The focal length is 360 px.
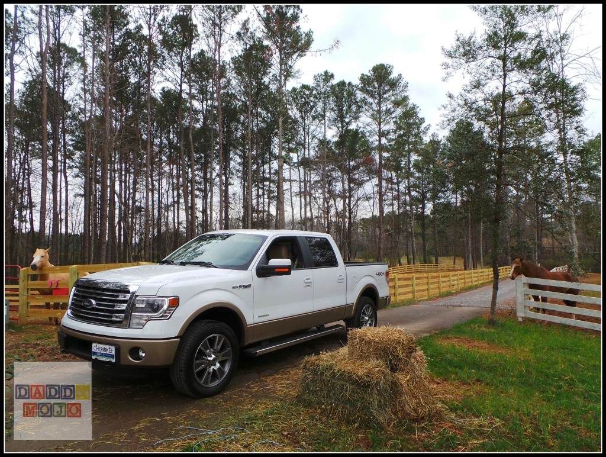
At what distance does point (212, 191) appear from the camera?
80.2 feet

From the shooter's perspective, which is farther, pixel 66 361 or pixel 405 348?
pixel 66 361

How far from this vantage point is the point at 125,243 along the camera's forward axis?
3466cm

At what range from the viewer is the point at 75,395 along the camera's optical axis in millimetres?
4254

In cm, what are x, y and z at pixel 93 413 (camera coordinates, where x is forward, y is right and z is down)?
(377, -221, 196)

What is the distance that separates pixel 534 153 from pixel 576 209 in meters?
2.21

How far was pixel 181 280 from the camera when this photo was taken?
409 centimetres

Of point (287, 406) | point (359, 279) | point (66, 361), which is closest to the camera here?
point (287, 406)

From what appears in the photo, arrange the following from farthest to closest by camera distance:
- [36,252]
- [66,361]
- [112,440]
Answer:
[36,252], [66,361], [112,440]

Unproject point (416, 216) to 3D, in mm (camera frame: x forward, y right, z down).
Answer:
(43312, 13842, -1474)

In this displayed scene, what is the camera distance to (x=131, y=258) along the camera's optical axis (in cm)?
3650

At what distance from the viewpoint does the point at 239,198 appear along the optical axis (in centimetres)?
3850

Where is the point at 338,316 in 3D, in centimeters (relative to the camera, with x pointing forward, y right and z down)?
(634, 63, 156)

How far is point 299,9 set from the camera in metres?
16.4

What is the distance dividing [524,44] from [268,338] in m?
8.80

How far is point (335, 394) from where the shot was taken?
3723 mm

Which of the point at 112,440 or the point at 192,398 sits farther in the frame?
the point at 192,398

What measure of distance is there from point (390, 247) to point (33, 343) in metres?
44.4

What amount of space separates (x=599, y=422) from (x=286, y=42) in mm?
19039

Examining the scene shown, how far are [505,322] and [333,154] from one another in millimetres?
25905

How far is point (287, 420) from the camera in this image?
360cm

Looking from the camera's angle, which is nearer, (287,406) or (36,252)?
(287,406)

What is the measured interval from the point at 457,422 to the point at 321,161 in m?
30.3
